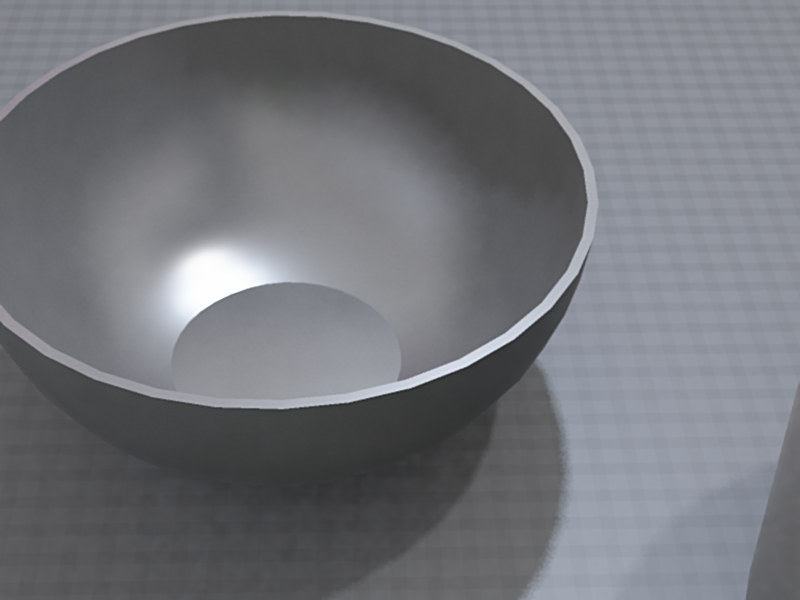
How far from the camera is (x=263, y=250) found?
1.655 ft

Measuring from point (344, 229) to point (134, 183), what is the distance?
74 mm

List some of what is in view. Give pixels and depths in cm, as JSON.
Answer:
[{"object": "bowl", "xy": [285, 241], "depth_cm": 50.6}]

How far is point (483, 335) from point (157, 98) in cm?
13.9

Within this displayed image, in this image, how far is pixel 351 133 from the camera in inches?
19.84

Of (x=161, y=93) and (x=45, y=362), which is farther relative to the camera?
(x=161, y=93)

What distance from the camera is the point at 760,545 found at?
0.388 meters

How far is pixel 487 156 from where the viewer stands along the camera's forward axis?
0.480 m

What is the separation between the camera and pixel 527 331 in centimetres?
37.7

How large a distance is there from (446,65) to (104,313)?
0.140 meters

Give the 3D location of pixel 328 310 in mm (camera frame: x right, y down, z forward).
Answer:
(-24, 4, 488)

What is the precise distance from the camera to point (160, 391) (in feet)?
1.165

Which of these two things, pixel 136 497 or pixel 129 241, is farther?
pixel 129 241

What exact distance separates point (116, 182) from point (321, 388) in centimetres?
10.1

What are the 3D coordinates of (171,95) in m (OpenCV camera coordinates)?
(-0.078, -0.070, 0.491)

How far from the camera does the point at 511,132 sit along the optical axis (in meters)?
0.470

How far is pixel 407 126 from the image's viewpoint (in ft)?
1.631
